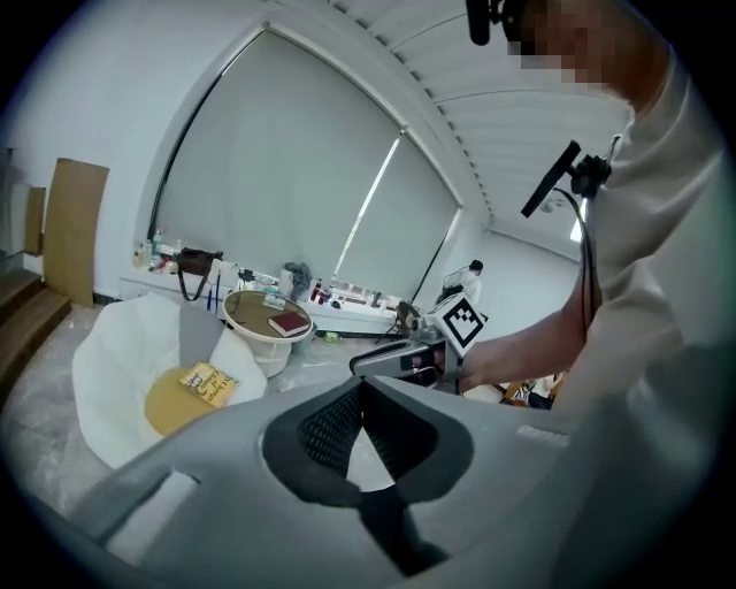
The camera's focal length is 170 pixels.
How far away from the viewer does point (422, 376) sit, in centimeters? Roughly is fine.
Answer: 23 centimeters.
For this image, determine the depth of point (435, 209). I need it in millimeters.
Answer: I'd estimate 2361 millimeters.
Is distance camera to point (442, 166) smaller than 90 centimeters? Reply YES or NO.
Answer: NO
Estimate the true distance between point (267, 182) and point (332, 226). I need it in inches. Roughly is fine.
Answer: It's about 29 inches.
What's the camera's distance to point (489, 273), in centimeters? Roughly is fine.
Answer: Roughly 299 centimeters from the viewpoint.
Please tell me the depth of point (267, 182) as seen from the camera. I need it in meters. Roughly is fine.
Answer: 1.20 meters.
